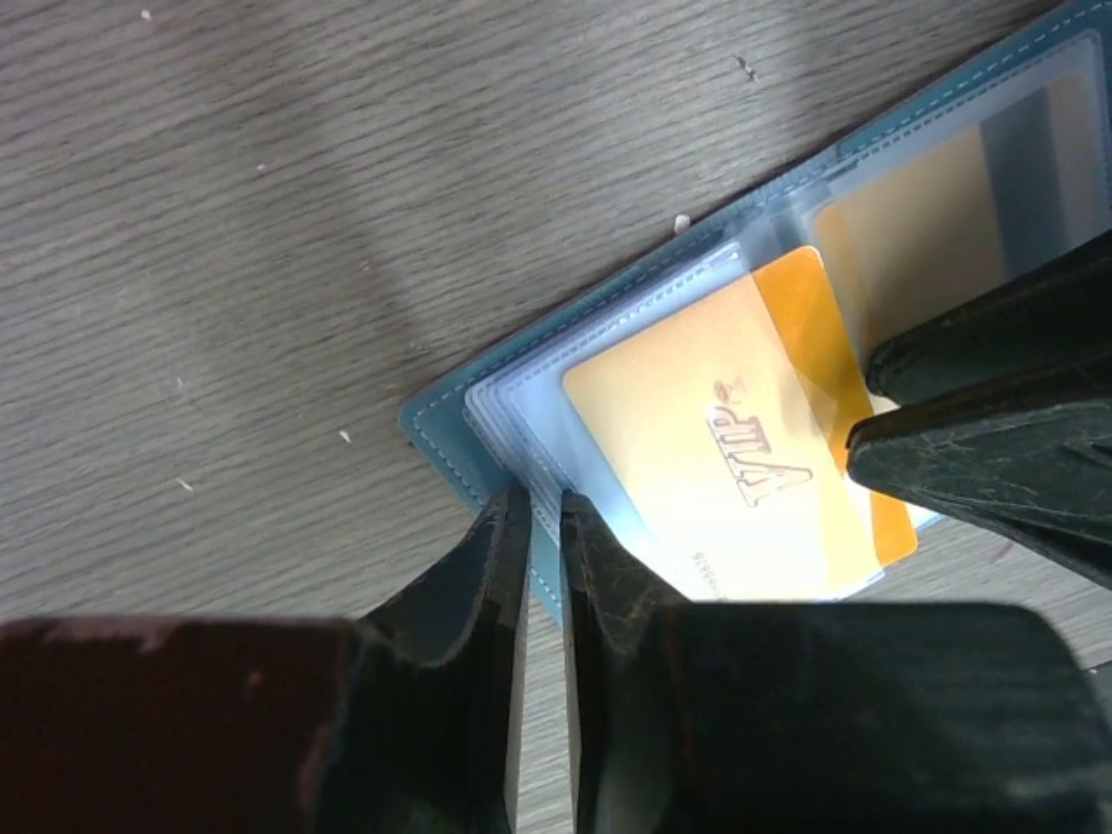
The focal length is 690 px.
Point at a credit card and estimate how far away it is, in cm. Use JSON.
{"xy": [695, 435], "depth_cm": 14.0}
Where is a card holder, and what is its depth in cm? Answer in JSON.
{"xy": [443, 435], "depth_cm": 14.4}
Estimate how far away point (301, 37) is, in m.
0.11
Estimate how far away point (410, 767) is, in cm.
4.2
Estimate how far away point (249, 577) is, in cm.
15.3
